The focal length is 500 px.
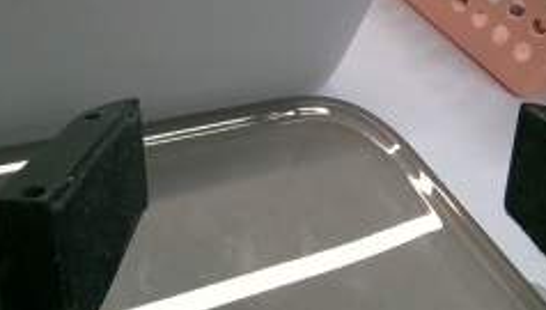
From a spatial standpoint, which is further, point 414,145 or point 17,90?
point 414,145

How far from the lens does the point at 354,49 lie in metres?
0.250

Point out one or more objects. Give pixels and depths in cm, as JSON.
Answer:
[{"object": "steel tray", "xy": [285, 228], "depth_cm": 16.1}]

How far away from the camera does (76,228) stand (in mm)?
71

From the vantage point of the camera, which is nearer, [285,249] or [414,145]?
[285,249]

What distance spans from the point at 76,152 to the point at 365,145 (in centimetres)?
13.6

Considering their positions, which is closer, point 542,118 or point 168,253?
point 542,118

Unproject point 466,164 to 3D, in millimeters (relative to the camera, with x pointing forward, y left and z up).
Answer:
(212, -83, -4)

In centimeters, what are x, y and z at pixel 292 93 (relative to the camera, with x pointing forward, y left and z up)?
(19.9, -0.8, 2.5)

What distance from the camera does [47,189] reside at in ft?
0.220

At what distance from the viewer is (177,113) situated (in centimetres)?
17.3

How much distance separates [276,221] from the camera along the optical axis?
0.531 feet

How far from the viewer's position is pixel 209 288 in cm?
14.1

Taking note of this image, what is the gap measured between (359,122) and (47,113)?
0.115 meters

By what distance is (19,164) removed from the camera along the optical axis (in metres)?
0.147

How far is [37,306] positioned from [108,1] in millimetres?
82

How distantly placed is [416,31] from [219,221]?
18.5cm

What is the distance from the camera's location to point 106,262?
0.082m
